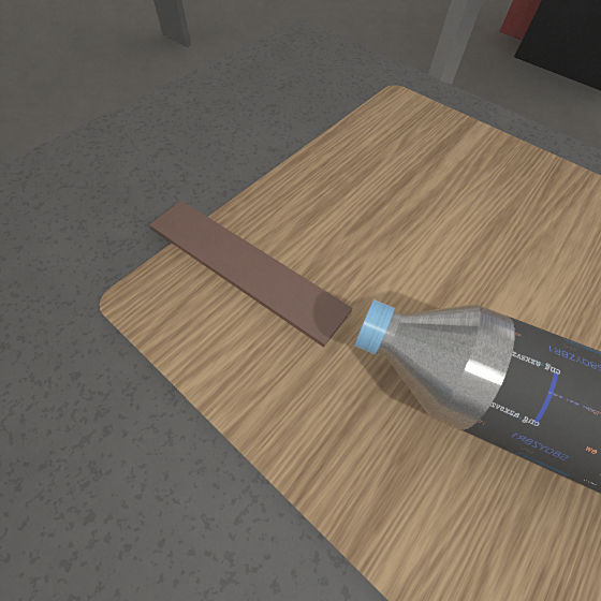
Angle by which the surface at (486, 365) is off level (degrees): 23°
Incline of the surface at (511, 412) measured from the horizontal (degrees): 50°
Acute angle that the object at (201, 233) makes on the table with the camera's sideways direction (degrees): 37°
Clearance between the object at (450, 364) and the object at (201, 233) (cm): 2.1cm
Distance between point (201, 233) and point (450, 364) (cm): 20.5cm
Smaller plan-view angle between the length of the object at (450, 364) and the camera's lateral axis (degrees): 25°
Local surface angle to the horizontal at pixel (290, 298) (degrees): 0°
